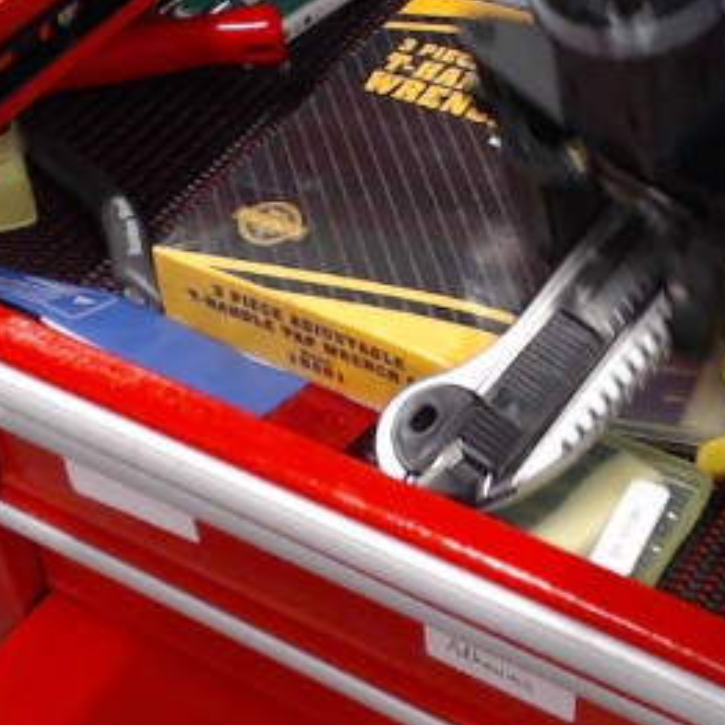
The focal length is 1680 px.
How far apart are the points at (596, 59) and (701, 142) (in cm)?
3.4
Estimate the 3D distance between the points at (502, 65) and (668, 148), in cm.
4.9
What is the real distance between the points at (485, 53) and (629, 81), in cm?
5.4
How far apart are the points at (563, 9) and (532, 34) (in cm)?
5.8
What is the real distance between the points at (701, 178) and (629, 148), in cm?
1.6
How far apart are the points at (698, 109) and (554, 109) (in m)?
0.034
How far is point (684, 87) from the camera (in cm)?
33.7
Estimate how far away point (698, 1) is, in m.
0.317
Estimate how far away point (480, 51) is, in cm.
37.5
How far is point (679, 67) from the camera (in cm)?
33.0
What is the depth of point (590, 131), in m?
0.357
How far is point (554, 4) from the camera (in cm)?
31.9
